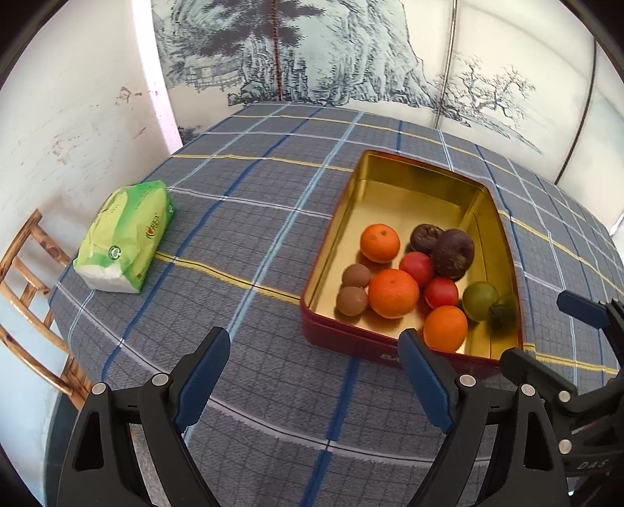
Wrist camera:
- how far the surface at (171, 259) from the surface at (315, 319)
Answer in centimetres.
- Looks like 18.6 centimetres.
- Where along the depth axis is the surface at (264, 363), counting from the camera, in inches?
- 6.8 inches, roughly.
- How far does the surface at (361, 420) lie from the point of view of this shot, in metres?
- Close to 0.145 metres.
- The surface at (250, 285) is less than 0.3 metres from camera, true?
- yes
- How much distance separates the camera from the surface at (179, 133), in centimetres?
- The camera is 79.7 centimetres from the surface at (179, 133).
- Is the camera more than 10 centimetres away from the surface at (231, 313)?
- yes
